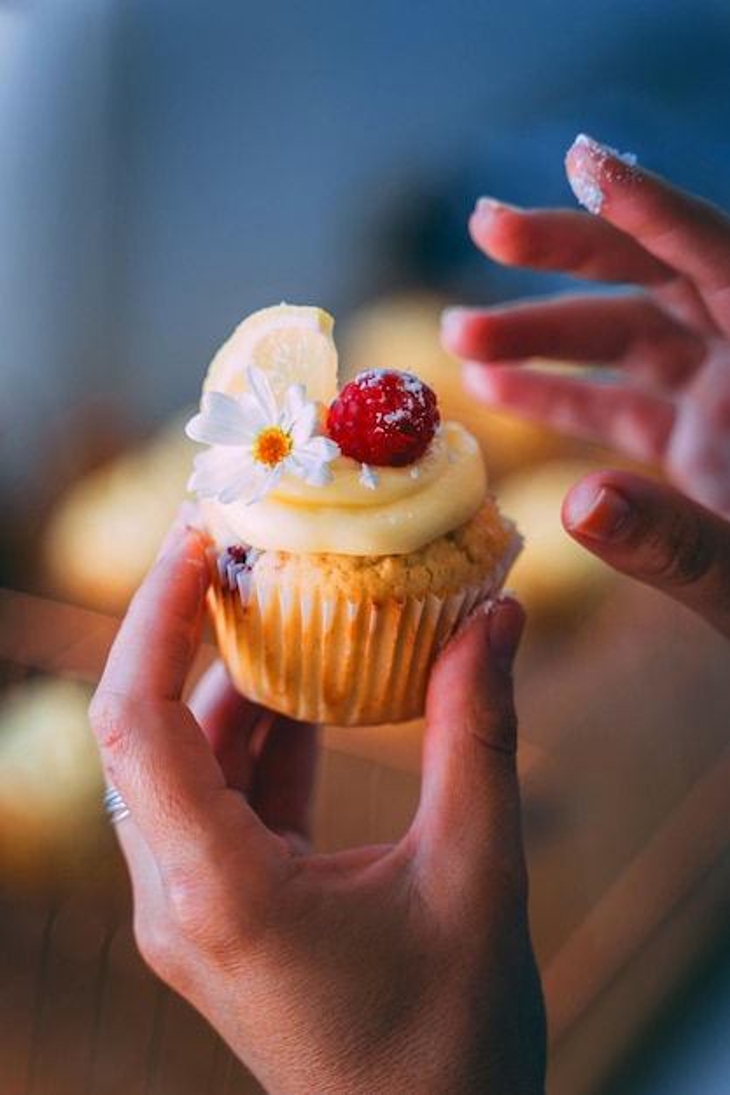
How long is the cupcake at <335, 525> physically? 83 mm
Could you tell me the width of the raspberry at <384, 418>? 21 mm
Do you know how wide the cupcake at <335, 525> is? 55 mm
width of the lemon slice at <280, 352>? 24 mm
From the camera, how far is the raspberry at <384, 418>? 272 mm
